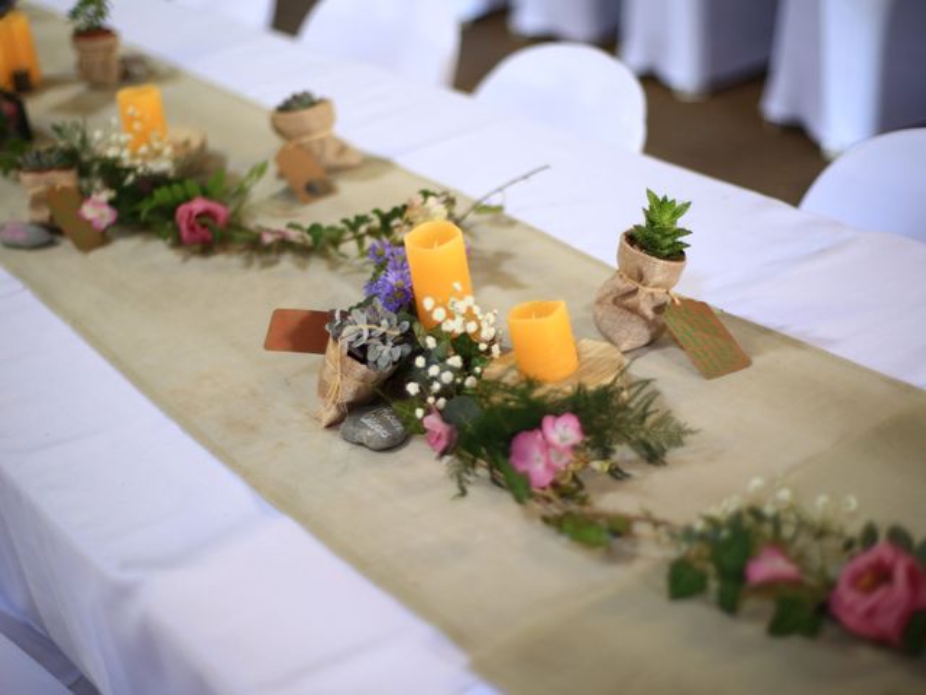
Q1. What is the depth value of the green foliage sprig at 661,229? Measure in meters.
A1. Close to 1.607 meters.

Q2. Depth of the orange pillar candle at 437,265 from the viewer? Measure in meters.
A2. The orange pillar candle at 437,265 sits about 1.635 meters away.

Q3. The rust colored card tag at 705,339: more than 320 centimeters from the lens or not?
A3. no

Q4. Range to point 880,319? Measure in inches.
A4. About 67.4 inches.

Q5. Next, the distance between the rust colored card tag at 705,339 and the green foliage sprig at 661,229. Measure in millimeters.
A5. About 121 millimeters, straight-line.

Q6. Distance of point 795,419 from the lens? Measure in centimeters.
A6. About 156.6 centimeters from the camera.

